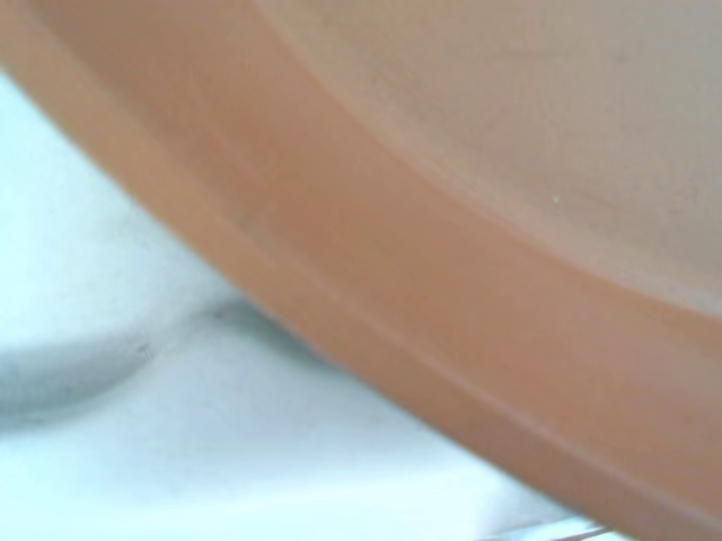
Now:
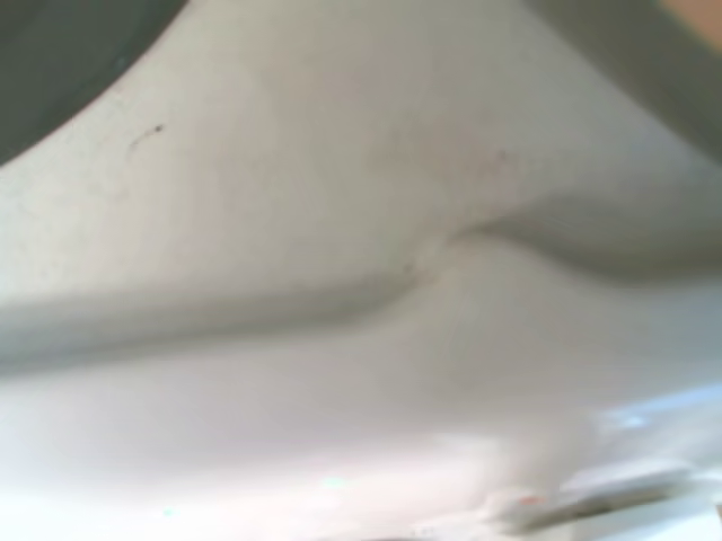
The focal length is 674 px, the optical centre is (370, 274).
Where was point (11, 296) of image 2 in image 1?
out of view
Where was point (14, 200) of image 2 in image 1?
out of view
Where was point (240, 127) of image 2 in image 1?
out of view
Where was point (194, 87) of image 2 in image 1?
out of view
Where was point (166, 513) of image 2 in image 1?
out of view
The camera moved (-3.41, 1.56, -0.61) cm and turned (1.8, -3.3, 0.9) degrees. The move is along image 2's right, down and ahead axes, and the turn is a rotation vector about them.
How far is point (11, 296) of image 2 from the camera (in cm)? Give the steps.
Match in image 1: out of view, so can't triangulate
Depth by eye: about 10.0 cm
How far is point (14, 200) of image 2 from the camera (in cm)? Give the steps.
Match in image 1: out of view, so can't triangulate
Depth by eye: about 10.0 cm
